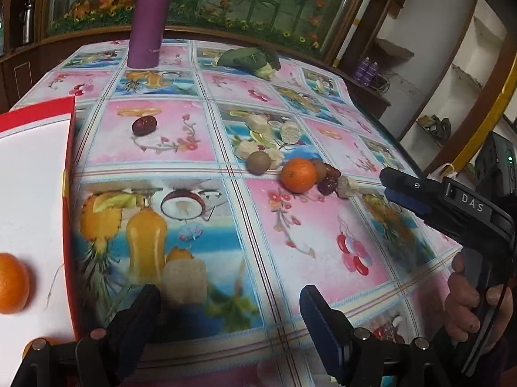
Prompt: Which half of the photo, right or left, would you crop off to keep the dark red fruit near (144, 124)?
Response: Right.

Prompt: To move the dark red fruit near (144, 124) to the centre of the picture, should it be slid left or right?
Response: Right.

Prompt: If you convert top-origin pixel y to y-up coordinates using y' = height - y, which has the larger y', the beige cube near (183, 282) or the dark red fruit near (144, 124)?
Response: The dark red fruit.

Prompt: Advising a photographer using on-camera flash on two matching objects: which risks being underexposed, the dark red fruit near (144, 124) or the beige cube near (183, 282)?
Response: The dark red fruit.

